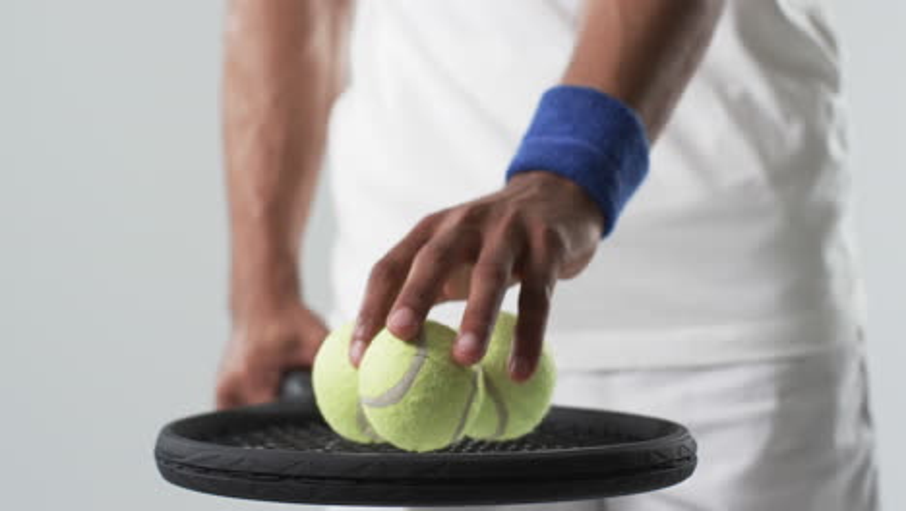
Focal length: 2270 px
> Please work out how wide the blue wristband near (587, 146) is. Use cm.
6.8 cm
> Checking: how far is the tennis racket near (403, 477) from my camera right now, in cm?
107.8 cm
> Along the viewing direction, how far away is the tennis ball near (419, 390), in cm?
117.2 cm
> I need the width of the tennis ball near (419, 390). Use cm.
6.7 cm
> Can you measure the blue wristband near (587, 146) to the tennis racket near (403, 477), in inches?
9.1 in
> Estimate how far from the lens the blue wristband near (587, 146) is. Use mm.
1209 mm
